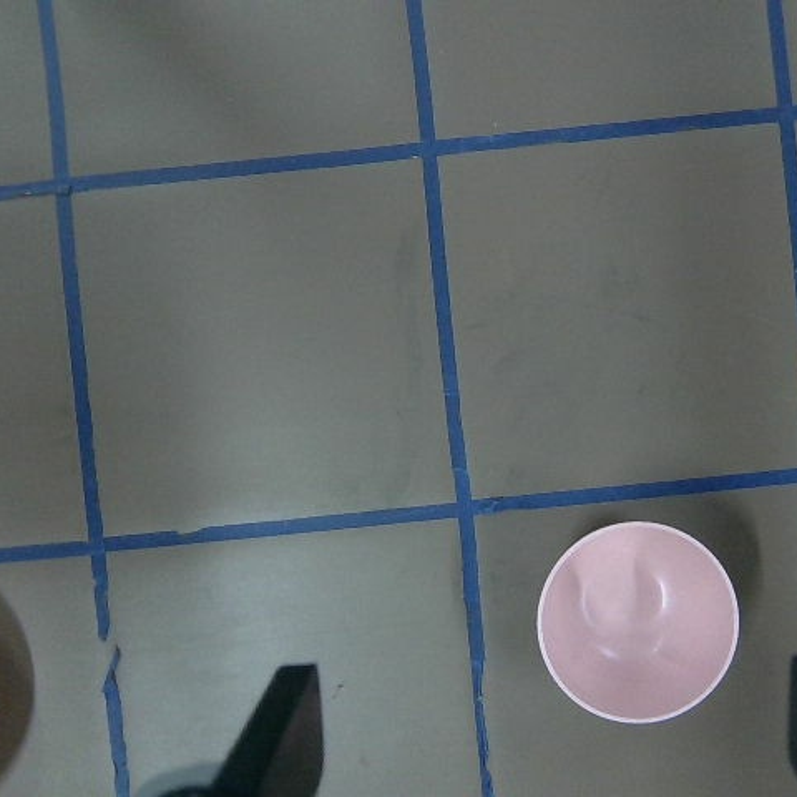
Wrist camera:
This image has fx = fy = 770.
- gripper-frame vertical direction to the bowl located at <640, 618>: down
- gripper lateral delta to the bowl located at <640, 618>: 8.1 cm right
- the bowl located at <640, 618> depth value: 50.3 cm
